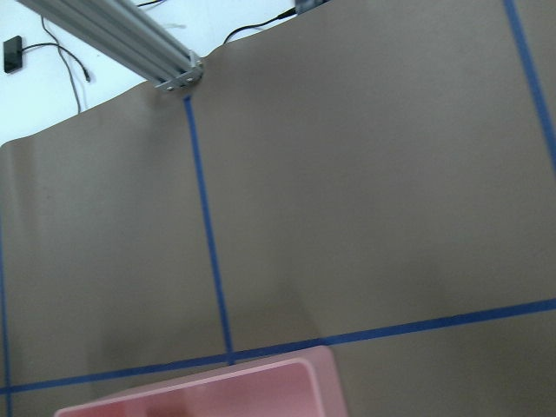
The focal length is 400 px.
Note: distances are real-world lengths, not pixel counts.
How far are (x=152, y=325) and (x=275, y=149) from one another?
0.957 ft

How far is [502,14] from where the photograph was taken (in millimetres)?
429

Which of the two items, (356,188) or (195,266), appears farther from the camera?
(195,266)

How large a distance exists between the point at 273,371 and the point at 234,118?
32.3 cm

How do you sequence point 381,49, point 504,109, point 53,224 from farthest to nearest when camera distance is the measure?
1. point 53,224
2. point 381,49
3. point 504,109

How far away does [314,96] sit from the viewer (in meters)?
0.497

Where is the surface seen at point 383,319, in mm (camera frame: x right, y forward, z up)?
(116, 441, -123)

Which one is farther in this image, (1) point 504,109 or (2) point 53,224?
(2) point 53,224

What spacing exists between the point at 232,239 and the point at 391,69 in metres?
0.282

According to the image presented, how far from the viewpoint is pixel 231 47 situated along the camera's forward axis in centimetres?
54.8

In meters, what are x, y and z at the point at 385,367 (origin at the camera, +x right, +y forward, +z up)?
(0.116, 0.434, -0.174)

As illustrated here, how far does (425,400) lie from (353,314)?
0.111 meters

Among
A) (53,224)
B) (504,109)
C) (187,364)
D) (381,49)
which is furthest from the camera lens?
(53,224)

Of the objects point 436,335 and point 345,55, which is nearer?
point 436,335

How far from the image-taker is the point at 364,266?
17.89 inches

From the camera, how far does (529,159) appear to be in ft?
1.332

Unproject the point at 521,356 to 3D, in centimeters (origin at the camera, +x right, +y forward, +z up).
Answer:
(23.9, 39.1, -14.7)

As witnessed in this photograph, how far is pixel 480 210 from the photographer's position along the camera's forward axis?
0.418 meters

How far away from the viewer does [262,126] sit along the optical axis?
51.9cm

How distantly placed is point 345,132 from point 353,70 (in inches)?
2.99

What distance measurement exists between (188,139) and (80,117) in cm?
21.2

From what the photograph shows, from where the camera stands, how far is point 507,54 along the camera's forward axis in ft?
1.388

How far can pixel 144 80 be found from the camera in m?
0.625
